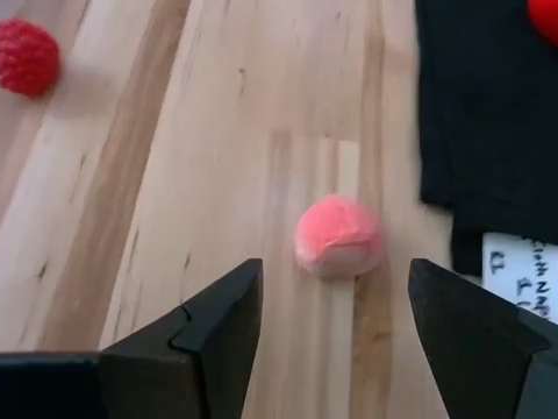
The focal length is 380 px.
Distance between end-effector fingertips and the small pink berry @ (338, 236)? Answer in cm. Leave out the unit.
1.8

From the tips of the fingers, how far is it to the raspberry @ (23, 56)? Answer in cm. Leave out the unit.
14.6

